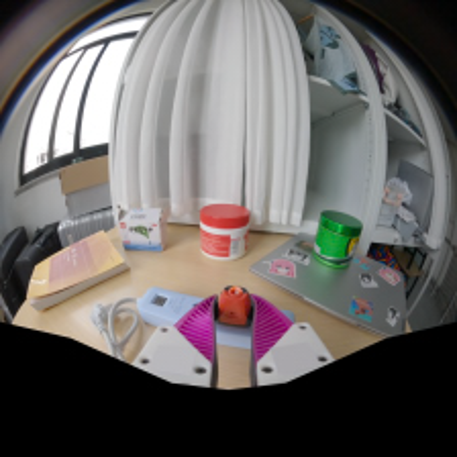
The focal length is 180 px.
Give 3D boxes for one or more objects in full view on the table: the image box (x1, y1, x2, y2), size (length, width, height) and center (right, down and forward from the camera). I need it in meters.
white power cable: [92, 298, 139, 361], [0.090, 0.071, 0.033], [-0.126, 0.119, 0.161] m

